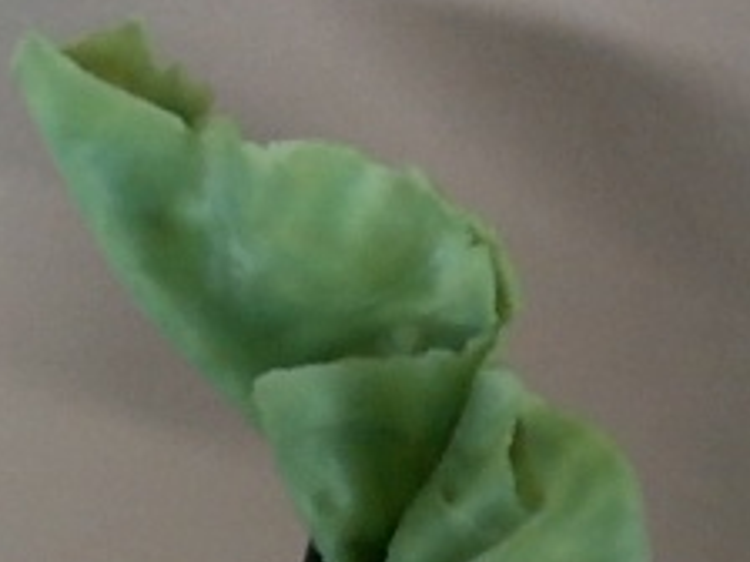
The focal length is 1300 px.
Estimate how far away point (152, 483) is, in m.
0.284
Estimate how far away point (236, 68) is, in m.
0.242
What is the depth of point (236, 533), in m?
0.286
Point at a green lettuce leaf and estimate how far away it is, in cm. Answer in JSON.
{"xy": [339, 299], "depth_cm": 14.9}
